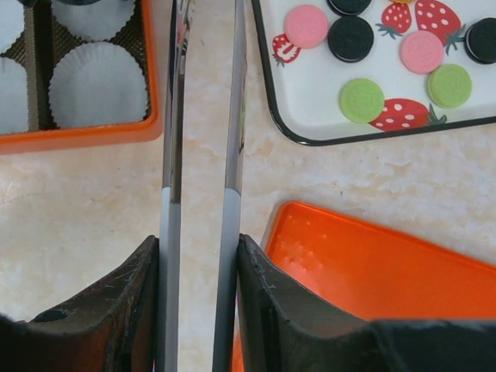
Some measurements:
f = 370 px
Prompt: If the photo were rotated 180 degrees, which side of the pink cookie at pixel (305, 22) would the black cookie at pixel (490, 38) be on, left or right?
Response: left

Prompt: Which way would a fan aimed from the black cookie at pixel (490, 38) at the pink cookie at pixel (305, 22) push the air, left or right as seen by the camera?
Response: left

